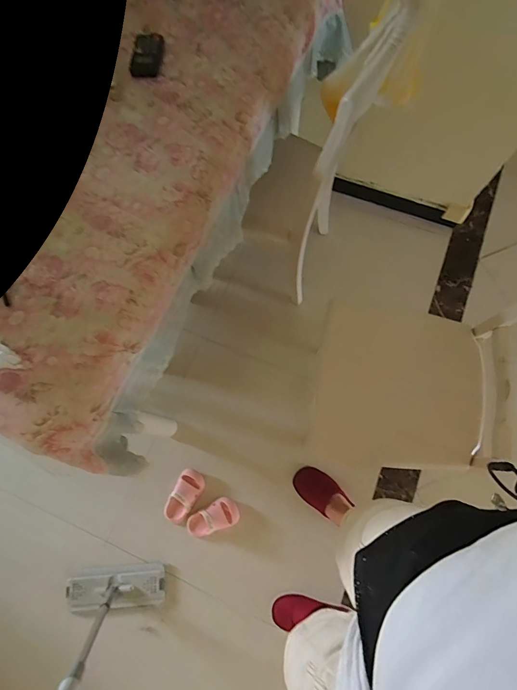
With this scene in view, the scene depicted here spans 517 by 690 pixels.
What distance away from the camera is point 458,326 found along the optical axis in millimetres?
917

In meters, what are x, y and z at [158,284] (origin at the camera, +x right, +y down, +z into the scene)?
(-0.186, -0.113, 0.640)

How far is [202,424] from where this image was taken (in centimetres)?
131.2

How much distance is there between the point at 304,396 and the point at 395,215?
0.943 metres

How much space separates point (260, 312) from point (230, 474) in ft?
2.134

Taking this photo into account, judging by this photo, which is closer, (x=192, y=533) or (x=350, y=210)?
(x=192, y=533)

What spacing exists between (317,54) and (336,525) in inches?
56.56

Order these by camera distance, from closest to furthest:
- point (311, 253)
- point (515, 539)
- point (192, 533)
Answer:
point (515, 539)
point (192, 533)
point (311, 253)

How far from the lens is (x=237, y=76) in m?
0.759

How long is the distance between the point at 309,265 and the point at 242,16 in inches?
35.49

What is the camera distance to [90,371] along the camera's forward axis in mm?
583

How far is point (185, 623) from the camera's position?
1.139 m

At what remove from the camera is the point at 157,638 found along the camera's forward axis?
112.4 cm

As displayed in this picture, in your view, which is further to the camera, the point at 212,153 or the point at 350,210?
the point at 350,210

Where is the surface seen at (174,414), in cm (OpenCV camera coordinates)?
(-32.0, 26.2, 131.0)

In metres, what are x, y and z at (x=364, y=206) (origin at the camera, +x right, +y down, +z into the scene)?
(0.488, -0.637, 1.589)

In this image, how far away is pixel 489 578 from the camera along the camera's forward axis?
0.231 metres

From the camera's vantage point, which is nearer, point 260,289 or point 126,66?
point 126,66

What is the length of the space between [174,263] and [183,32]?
0.580 m

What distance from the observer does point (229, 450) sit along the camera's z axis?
1.291 meters

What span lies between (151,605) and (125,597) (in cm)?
9.0

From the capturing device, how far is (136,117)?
0.732 metres

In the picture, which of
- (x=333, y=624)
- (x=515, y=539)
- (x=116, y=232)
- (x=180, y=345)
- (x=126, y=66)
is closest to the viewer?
(x=515, y=539)
